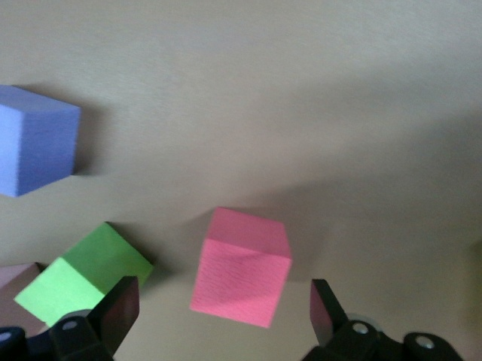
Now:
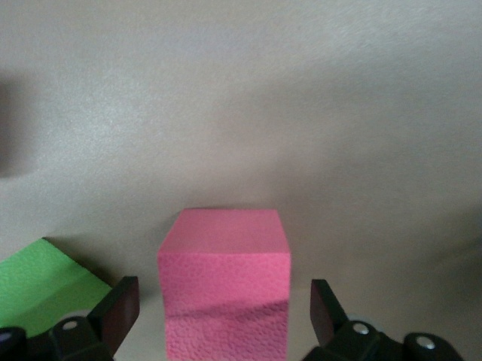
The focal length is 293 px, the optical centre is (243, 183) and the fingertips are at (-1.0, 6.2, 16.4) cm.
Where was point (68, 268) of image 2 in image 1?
[123, 247]
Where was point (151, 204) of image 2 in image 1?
[192, 200]
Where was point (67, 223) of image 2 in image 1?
[125, 212]
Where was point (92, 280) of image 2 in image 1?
[139, 257]
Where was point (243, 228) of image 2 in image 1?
[261, 234]
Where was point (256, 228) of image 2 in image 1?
[270, 235]
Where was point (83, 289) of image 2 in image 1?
[134, 264]
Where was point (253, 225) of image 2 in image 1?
[268, 232]
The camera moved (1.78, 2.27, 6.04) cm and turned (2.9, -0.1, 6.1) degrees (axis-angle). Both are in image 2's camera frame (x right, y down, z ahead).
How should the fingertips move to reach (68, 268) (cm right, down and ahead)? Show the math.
Same point in image 1: (123, 247)
Lens distortion: small
Corrected for the turn = (123, 247) rotated by (-2.9, 0.1, -6.1) degrees = (130, 275)
Parallax in x = 130 - 68 = 62 px
Pixels from centre = 130 - 243 = -113 px
Depth = (focal length * move right - pixels from centre * move ahead) / parallax = (293 * 1.78 - (-113) * 6.04) / 62 = (521.54 - (-682.52)) / 62 = 1204.06 / 62 = 19.4 cm
Right of the camera = (x - centre x) * depth / focal length = (68 - 243) * 19.4 / 293 = -11.6 cm
Down from the camera = (y - centre y) * depth / focal length = (268 - 183) * 19.4 / 293 = 5.6 cm
From the fingertips = (right, down, depth) - fingertips = (-11.6, 5.6, 19.4) - (-1.0, 6.2, 16.4) = (-10.6, -0.6, 3.0) cm
Between the fingers? no
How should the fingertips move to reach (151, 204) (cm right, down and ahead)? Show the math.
Same point in image 1: (192, 200)
Lens distortion: small
Corrected for the turn = (192, 200) rotated by (-2.9, 0.1, -6.1) degrees = (195, 220)
Parallax in x = 195 - 151 = 44 px
Pixels from centre = 195 - 243 = -48 px
Depth = (focal length * move right - pixels from centre * move ahead) / parallax = (293 * 1.78 - (-48) * 6.04) / 44 = (521.54 - (-289.92)) / 44 = 811.46 / 44 = 18.4 cm
Right of the camera = (x - centre x) * depth / focal length = (151 - 243) * 18.4 / 293 = -5.8 cm
Down from the camera = (y - centre y) * depth / focal length = (204 - 183) * 18.4 / 293 = 1.3 cm
From the fingertips = (right, down, depth) - fingertips = (-5.8, 1.3, 18.4) - (-1.0, 6.2, 16.4) = (-4.8, -4.9, 2.0) cm
Between the fingers? no
